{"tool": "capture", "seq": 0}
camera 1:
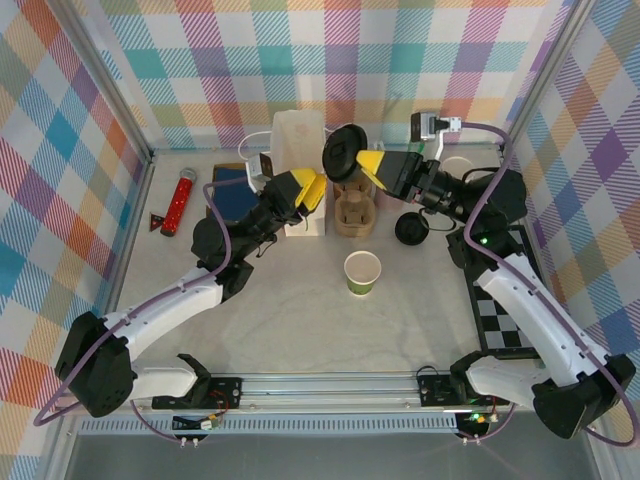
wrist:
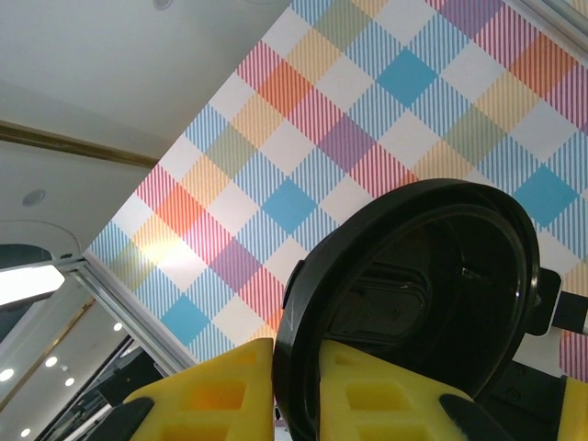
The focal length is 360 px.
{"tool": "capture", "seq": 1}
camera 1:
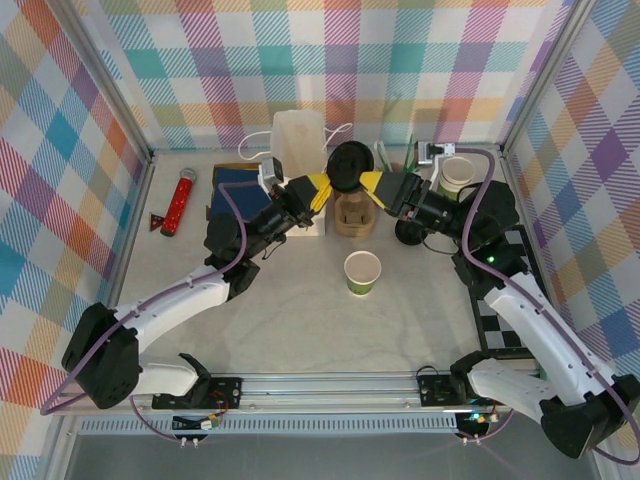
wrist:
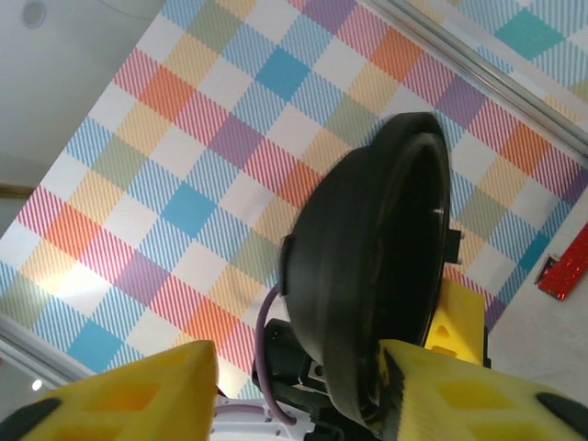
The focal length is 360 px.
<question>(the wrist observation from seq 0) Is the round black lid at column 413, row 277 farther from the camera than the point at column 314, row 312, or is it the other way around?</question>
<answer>The round black lid at column 413, row 277</answer>
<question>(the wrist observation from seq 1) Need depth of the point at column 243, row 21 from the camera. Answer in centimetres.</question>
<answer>76.0 cm</answer>
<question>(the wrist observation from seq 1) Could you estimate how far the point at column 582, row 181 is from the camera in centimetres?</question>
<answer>79.7 cm</answer>
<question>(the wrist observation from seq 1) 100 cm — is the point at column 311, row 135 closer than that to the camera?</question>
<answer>Yep</answer>
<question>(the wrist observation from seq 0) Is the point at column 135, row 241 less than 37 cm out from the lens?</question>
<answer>Nope</answer>
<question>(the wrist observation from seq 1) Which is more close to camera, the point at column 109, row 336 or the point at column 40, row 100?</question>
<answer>The point at column 109, row 336</answer>
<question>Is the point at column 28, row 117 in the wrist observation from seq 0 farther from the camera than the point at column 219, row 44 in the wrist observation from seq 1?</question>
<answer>Yep</answer>
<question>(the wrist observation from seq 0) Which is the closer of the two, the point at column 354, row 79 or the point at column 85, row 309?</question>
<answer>The point at column 354, row 79</answer>
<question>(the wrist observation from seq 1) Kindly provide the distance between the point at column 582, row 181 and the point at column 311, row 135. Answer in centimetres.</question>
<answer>61.4 cm</answer>
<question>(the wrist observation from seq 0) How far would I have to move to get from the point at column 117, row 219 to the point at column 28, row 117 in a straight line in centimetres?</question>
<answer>141.3 cm</answer>
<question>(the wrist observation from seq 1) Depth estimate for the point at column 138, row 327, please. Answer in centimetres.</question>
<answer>76.0 cm</answer>
